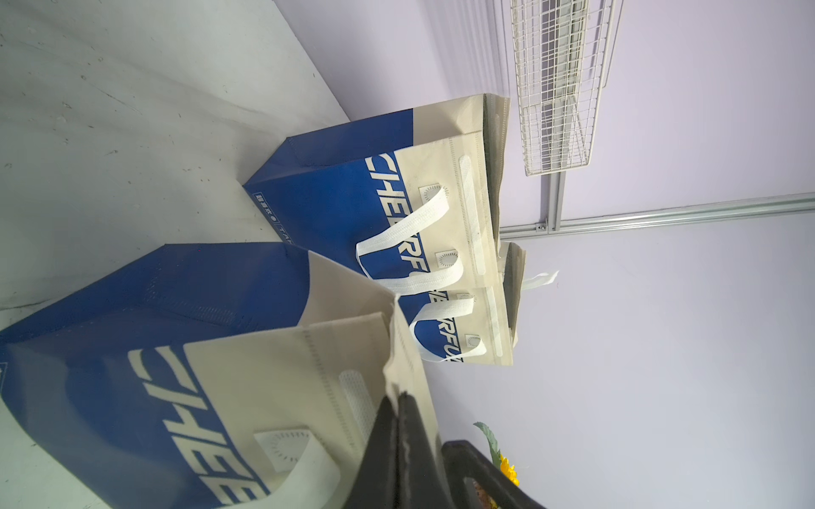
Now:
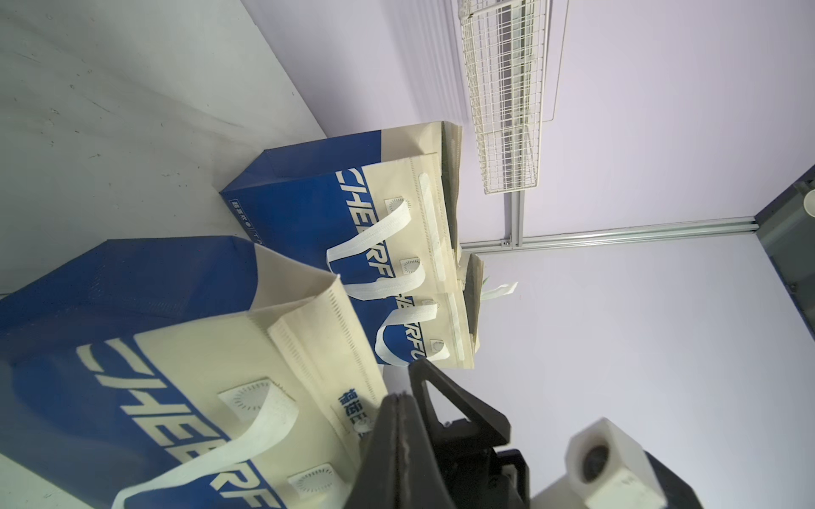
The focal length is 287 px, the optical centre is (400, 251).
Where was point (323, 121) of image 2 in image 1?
[345, 102]
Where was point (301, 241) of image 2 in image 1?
[329, 235]
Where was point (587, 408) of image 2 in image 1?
[635, 404]
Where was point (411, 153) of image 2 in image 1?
[449, 133]
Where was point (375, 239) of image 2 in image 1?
[408, 231]
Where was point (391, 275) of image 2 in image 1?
[425, 269]
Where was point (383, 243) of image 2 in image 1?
[418, 235]
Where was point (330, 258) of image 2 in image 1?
[360, 253]
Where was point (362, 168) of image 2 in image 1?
[394, 153]
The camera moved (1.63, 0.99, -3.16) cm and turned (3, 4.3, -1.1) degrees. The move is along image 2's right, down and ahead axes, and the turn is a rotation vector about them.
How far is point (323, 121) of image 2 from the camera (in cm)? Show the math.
Same point in image 1: (345, 102)
Lens distortion: small, but non-square pixels can throw off triangulation
Depth by eye ≈ 60.9 cm
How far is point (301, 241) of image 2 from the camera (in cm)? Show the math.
Same point in image 1: (329, 235)
Lens distortion: small
Corrected for the turn = (329, 235) rotated by (-3, -4.3, 1.1) degrees = (306, 248)
Disparity in y = 248 − 241 = 7 px, too small to triangulate
Depth by eye ≈ 37.8 cm
